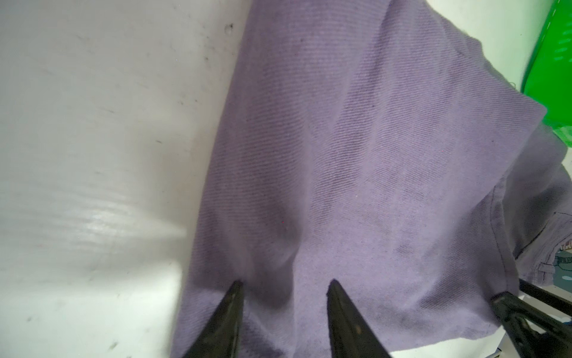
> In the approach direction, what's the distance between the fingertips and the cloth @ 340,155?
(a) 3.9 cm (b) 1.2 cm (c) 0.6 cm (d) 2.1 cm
a
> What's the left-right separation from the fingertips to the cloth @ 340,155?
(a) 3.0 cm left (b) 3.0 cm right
b
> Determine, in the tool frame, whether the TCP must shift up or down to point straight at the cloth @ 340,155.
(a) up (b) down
a
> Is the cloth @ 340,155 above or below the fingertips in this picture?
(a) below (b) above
b
